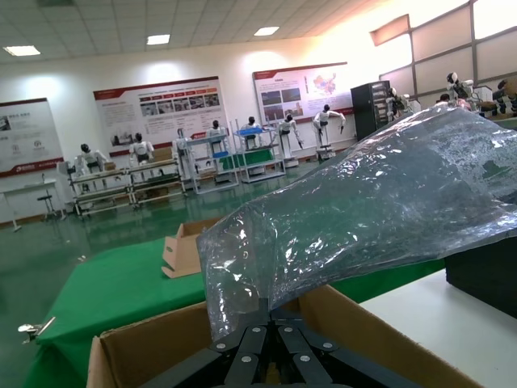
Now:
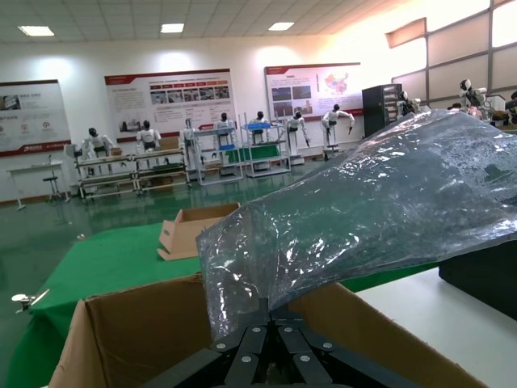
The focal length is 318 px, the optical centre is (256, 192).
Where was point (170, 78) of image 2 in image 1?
[160, 89]
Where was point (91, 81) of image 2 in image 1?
[80, 97]
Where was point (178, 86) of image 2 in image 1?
[168, 96]
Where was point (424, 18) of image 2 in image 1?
[407, 15]
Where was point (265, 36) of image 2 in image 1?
[251, 42]
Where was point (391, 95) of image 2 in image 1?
[380, 92]
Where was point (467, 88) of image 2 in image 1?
[454, 81]
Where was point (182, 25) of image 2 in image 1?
[168, 36]
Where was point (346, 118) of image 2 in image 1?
[336, 118]
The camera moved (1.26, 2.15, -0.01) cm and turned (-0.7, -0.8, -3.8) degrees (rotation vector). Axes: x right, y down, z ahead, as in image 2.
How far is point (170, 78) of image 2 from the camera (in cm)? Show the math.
In image 1: (160, 89)
Lens distortion: small
Corrected for the turn = (160, 89) rotated by (0.7, 0.8, 3.8) degrees = (172, 79)
Disparity in x = 172 − 170 = 2 px, too small to triangulate
Depth by eye ≈ 790.1 cm
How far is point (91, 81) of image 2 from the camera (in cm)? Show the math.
In image 1: (80, 97)
Lens distortion: small
Corrected for the turn = (80, 97) rotated by (0.7, 0.8, 3.8) degrees = (92, 82)
Disparity in x = 92 − 91 = 1 px, too small to triangulate
Depth by eye ≈ 734.1 cm
